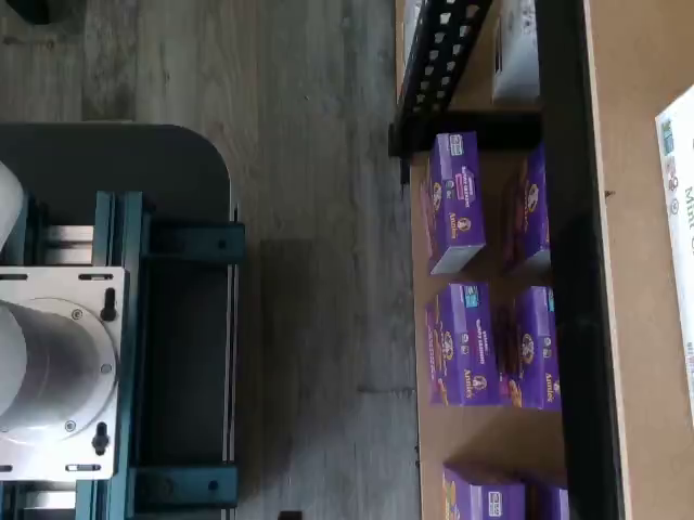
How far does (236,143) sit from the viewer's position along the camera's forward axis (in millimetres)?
1041

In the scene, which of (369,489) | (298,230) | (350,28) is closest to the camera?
(369,489)

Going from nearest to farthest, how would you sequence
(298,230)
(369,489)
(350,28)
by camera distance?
1. (369,489)
2. (298,230)
3. (350,28)

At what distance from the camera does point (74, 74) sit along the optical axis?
3.468 feet

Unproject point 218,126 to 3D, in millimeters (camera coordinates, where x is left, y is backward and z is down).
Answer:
(220, -1046, -233)

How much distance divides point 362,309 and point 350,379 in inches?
4.24

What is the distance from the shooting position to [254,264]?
1009 mm

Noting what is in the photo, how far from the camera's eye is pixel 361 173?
103.6cm

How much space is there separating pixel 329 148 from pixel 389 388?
38.8 centimetres

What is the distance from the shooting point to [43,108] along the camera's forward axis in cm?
104.8

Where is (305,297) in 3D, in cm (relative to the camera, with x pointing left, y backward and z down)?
(7.8, -100.1, 3.9)

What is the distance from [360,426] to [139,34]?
2.362 feet

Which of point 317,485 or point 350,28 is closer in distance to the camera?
point 317,485

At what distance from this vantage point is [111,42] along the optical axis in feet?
3.501

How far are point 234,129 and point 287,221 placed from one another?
0.174m

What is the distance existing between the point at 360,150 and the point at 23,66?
0.560 meters

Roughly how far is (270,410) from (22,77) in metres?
0.665

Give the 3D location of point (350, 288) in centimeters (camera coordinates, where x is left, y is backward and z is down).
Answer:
(0.8, -100.3, 2.6)

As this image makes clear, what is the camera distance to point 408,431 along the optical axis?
96.8cm

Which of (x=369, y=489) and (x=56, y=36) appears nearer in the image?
(x=369, y=489)

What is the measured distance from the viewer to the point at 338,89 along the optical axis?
3.489 ft

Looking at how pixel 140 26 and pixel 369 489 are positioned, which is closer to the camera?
pixel 369 489

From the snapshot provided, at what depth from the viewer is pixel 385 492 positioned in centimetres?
95.3
